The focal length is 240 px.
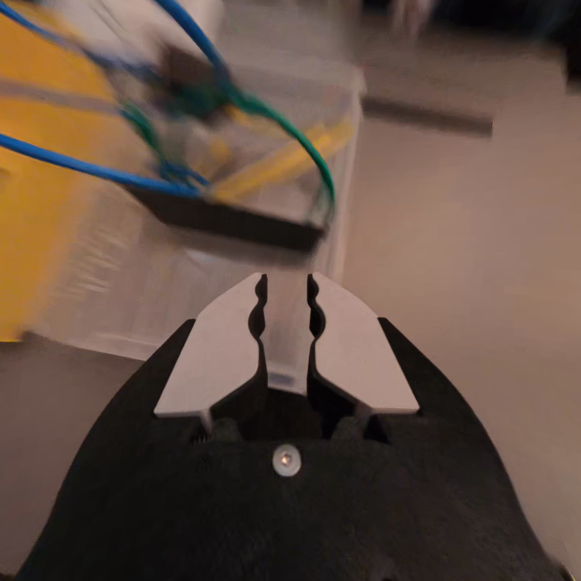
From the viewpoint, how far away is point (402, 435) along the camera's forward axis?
0.190 ft

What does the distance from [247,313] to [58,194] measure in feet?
1.173

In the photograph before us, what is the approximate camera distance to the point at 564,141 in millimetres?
359

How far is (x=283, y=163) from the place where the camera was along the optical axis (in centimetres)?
20.7

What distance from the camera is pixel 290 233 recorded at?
25.3 centimetres

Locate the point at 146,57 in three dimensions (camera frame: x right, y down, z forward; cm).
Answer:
(-19.9, -32.3, 33.7)

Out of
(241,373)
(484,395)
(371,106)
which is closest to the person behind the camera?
(241,373)

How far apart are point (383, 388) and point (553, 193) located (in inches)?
18.26

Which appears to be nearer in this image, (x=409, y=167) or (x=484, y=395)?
(x=484, y=395)

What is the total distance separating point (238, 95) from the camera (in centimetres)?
18.9

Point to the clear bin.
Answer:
(314, 260)

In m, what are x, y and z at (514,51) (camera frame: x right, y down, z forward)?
(0.358, -0.381, 0.388)

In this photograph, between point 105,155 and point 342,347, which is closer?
point 342,347

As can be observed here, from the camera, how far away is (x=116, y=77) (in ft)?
0.831

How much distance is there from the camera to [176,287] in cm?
28.5

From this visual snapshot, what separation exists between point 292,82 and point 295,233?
26.1 cm

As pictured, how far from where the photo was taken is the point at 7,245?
0.283 metres

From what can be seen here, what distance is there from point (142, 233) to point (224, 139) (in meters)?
0.164
